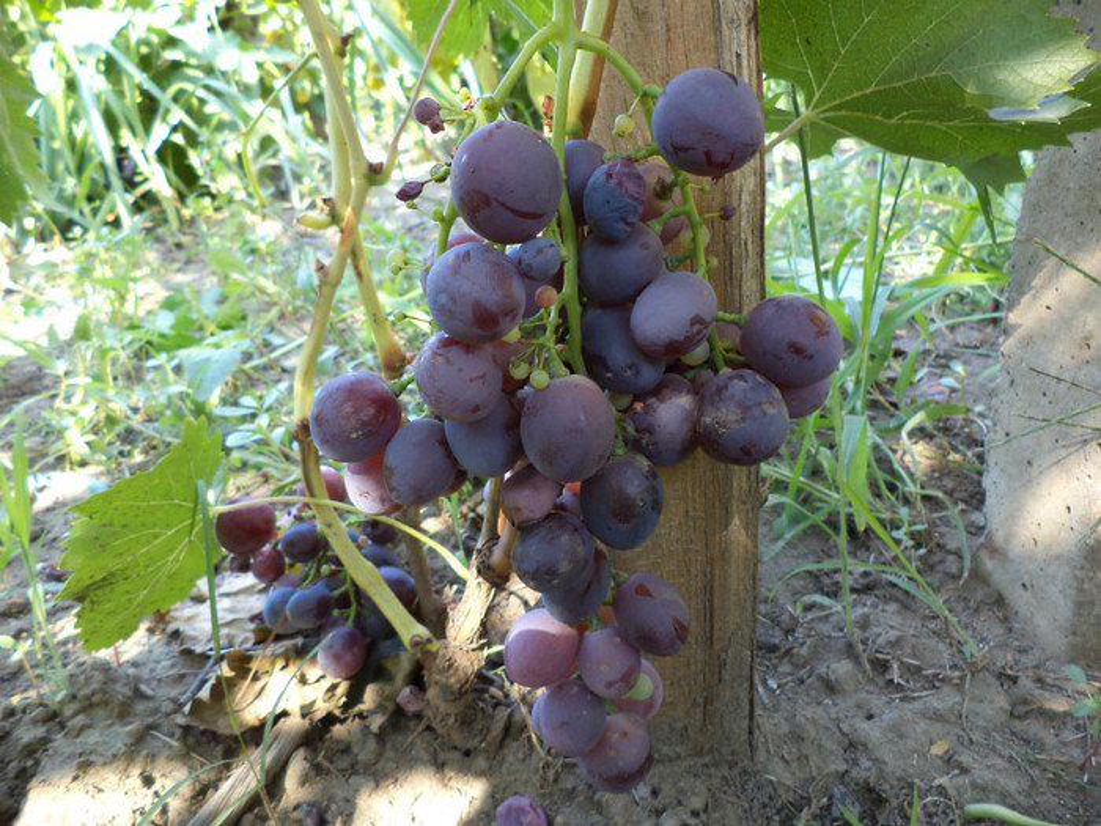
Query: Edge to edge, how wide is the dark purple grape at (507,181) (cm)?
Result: 2.2 centimetres.
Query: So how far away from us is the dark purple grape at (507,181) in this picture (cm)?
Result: 18.3 centimetres.
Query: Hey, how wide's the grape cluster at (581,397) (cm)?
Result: 9.7 centimetres.
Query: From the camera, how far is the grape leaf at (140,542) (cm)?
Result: 28.7 centimetres.
